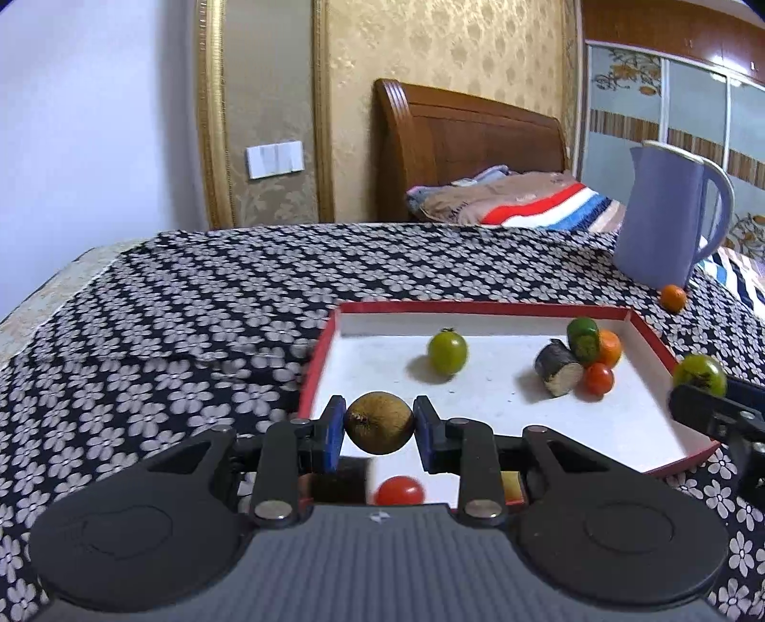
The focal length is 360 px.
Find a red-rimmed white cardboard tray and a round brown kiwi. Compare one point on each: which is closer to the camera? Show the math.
Red-rimmed white cardboard tray: at (373, 346), depth ≈ 32.1 cm
Round brown kiwi: at (378, 422), depth ≈ 13.7 cm
Depths: 13.7 < 32.1
Closer to the camera: round brown kiwi
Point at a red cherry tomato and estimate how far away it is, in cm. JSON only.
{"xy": [397, 491], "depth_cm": 18.0}
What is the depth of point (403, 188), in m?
1.179
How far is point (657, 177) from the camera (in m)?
0.399
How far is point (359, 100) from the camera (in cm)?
106.6
